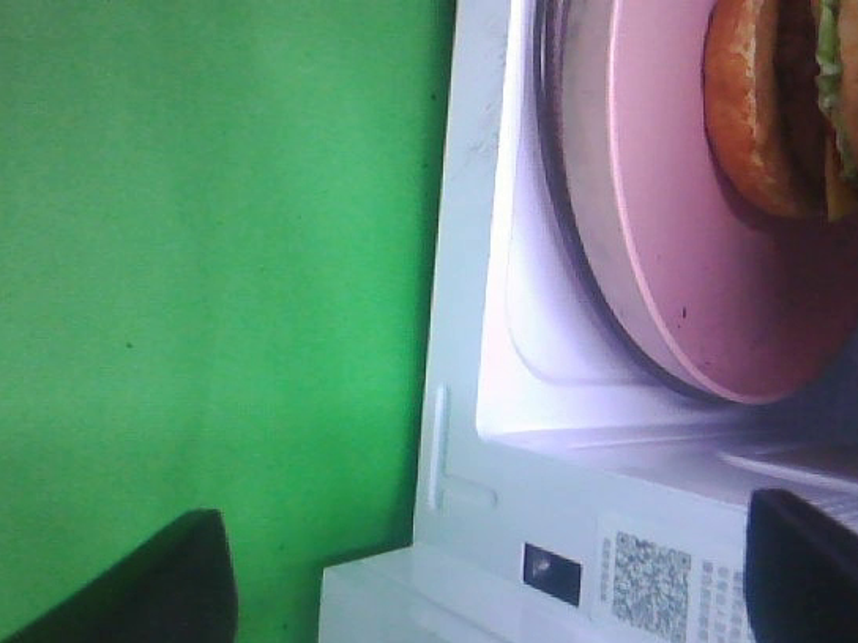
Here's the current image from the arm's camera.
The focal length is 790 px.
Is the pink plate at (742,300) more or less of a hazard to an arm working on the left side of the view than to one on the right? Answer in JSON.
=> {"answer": "less"}
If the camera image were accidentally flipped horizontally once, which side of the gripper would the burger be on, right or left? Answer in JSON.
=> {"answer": "left"}
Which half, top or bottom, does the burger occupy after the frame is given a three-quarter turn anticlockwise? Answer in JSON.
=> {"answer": "bottom"}
